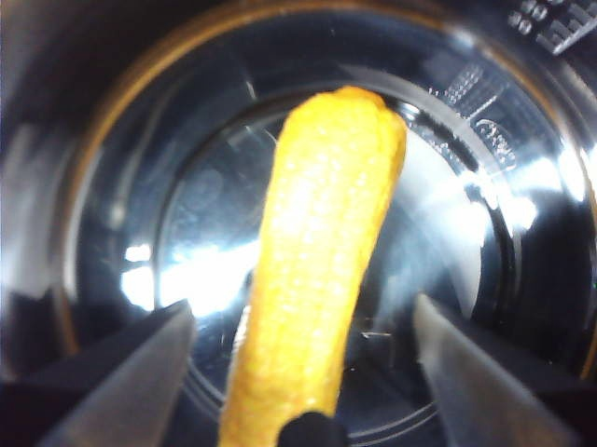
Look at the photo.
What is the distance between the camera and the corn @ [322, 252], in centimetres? 11 cm
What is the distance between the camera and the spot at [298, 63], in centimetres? 15 cm
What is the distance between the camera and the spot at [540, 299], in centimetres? 15 cm
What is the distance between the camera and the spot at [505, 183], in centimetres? 16 cm
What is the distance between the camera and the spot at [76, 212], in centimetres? 15 cm
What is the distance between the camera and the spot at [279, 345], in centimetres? 11 cm
